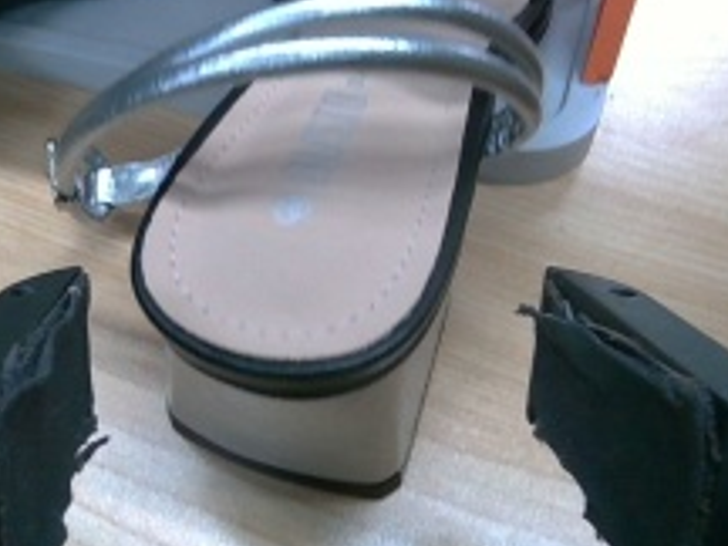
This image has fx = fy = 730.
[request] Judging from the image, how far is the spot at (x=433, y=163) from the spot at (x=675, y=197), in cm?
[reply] approx. 9.2 centimeters
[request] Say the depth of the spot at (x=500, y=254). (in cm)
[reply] approx. 18.4 centimeters
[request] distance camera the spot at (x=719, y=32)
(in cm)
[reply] approx. 23.6 centimeters
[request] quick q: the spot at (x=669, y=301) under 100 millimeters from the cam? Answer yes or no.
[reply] no
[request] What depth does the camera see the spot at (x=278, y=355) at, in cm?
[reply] approx. 10.5 centimeters
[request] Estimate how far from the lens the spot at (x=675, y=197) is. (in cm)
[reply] approx. 19.6 centimeters
